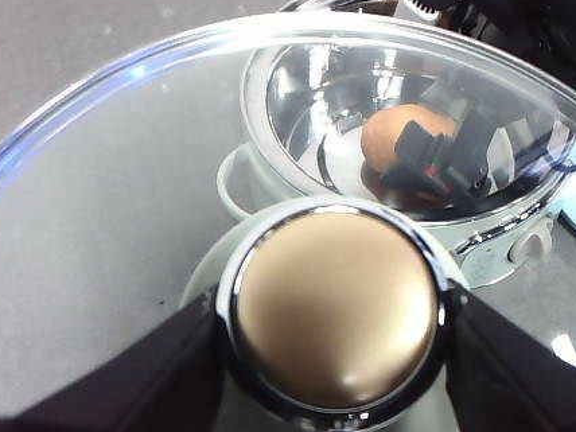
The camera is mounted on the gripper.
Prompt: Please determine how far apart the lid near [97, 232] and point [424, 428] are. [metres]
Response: The distance is about 0.458 m.

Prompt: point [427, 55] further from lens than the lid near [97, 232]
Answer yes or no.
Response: No

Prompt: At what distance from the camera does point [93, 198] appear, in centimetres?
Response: It's roughly 55.5 cm from the lens.

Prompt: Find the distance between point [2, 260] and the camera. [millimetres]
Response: Estimated at 530 mm.

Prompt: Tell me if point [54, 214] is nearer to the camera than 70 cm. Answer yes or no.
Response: Yes

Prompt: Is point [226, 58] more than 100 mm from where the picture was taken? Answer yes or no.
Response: Yes

